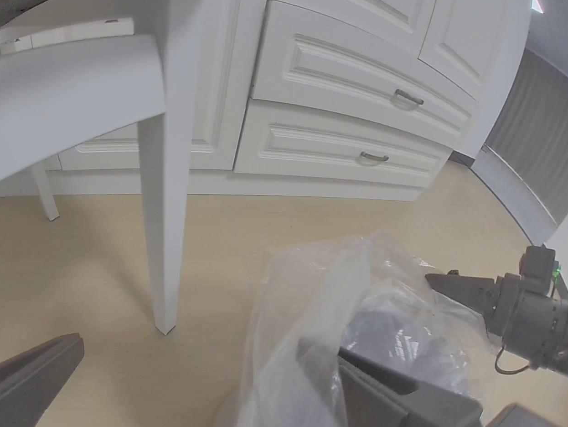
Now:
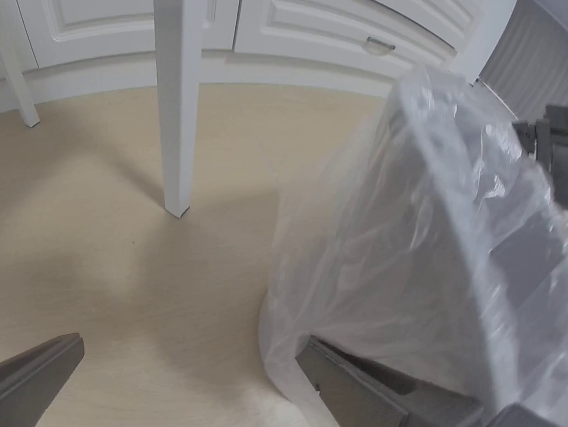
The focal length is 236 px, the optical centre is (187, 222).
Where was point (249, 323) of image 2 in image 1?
out of view
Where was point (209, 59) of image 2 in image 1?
[212, 175]
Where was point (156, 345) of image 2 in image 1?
out of view
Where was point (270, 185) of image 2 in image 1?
[247, 308]
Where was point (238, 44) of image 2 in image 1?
[237, 165]
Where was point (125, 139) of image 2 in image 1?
[129, 251]
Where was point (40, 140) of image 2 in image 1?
[57, 237]
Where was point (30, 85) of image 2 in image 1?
[51, 179]
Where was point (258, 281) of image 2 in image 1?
[222, 394]
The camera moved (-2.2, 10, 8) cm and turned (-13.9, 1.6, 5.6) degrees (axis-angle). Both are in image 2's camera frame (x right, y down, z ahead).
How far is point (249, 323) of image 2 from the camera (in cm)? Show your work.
Match in image 1: out of view, so can't triangulate
Estimated depth ≈ 25.3 cm
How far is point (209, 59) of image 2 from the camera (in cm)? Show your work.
Match in image 1: (212, 175)
Lens distortion: too large to triangulate
Estimated depth ≈ 44.5 cm
